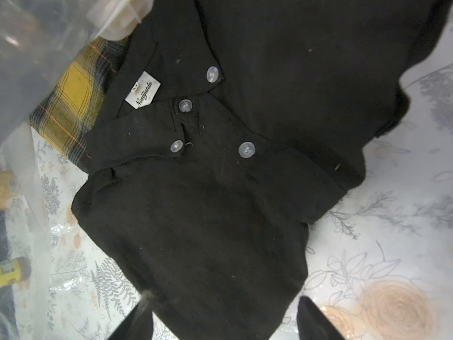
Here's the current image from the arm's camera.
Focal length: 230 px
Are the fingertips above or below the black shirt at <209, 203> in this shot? below
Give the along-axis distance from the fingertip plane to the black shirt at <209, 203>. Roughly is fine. 8cm
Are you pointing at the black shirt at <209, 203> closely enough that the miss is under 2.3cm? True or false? true
